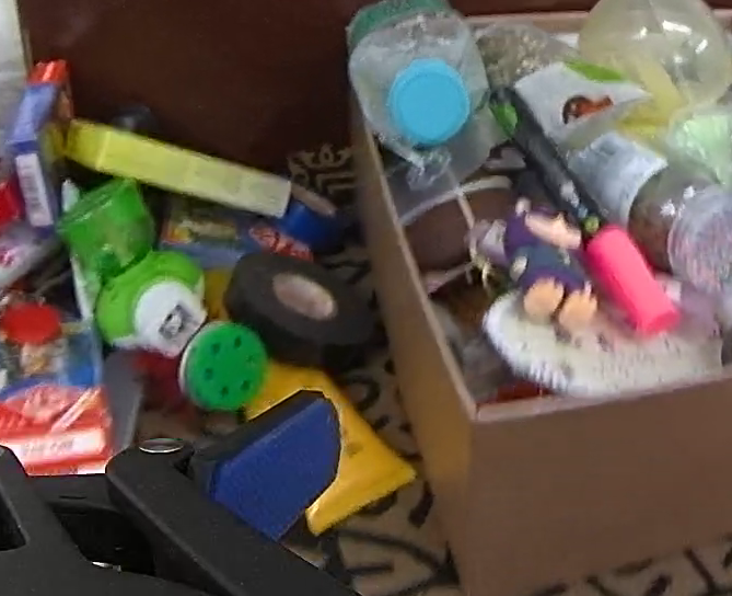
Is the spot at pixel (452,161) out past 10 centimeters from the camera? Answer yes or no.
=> Yes.
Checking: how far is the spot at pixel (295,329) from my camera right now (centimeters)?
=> 40.0 centimeters.
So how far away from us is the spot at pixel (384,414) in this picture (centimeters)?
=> 40.4 centimeters.
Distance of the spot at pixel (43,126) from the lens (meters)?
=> 0.406 meters.
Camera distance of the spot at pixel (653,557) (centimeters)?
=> 32.4 centimeters.
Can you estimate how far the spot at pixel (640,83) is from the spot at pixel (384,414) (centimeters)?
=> 21.1 centimeters.
